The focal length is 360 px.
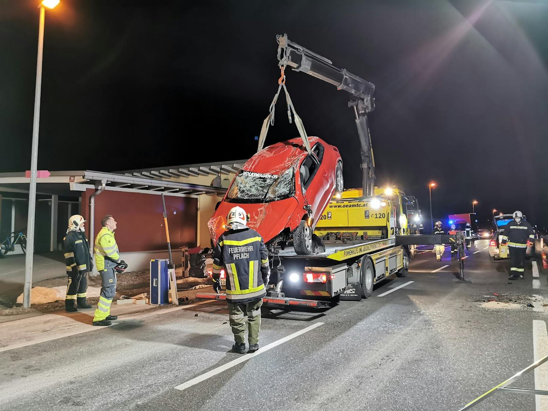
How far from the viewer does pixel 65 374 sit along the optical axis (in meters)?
4.10

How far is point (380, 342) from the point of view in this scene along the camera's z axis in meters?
5.05

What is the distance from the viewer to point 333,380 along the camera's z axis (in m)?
3.80

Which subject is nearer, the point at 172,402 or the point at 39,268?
the point at 172,402

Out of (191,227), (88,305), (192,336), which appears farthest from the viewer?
(191,227)

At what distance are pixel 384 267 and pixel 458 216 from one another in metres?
30.6

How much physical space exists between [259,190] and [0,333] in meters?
4.95

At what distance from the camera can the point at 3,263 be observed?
44.8 feet

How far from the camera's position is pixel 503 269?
12.9 m

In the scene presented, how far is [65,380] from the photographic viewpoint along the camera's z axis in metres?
3.91

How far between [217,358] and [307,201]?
11.7 feet

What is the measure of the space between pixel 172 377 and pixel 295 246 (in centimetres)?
344

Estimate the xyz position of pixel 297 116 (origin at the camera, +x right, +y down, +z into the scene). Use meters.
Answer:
(0.50, -1.90, 7.71)

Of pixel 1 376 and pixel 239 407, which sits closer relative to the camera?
pixel 239 407

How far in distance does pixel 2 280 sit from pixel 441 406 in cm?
1210

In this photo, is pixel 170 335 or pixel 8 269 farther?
pixel 8 269

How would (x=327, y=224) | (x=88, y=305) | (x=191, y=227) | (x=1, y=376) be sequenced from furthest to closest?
1. (x=191, y=227)
2. (x=327, y=224)
3. (x=88, y=305)
4. (x=1, y=376)

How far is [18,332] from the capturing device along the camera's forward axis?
5.86 metres

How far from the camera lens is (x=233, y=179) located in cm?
773

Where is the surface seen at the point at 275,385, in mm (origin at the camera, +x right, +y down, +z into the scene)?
(16, 1837, 3684)

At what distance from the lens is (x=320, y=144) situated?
835cm

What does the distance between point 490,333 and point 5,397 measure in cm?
616

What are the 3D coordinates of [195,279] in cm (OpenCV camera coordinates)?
(-249, 237, 1147)
